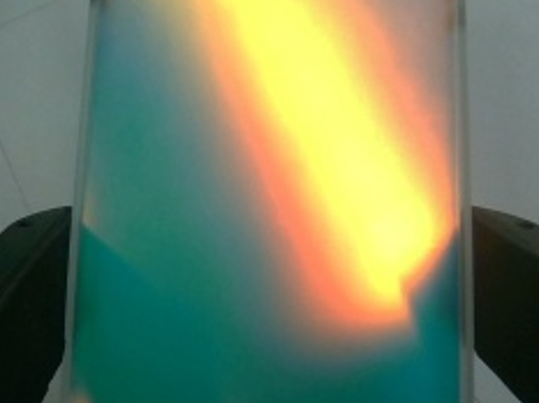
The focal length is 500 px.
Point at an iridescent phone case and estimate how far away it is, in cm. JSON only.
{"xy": [269, 339], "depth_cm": 8.0}
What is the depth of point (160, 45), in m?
0.09
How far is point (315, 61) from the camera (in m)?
0.09
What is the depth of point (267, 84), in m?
0.09
